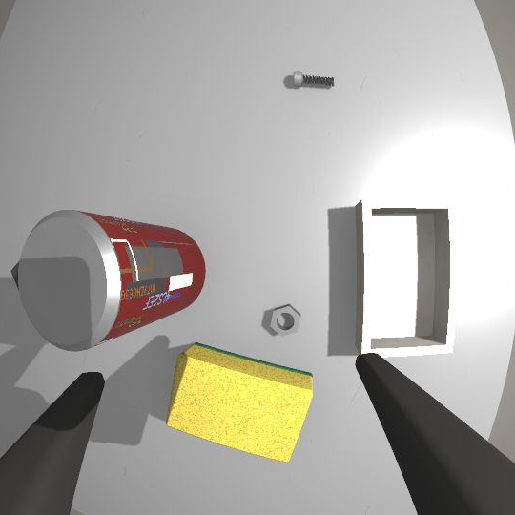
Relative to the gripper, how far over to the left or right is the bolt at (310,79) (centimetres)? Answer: right 6.9 cm
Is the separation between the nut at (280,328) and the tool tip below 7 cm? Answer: no
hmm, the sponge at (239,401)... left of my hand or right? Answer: right
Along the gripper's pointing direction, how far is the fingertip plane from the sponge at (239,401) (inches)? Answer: roughly 3.3 in
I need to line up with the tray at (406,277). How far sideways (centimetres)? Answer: right 13.0 cm
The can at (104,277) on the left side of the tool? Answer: yes
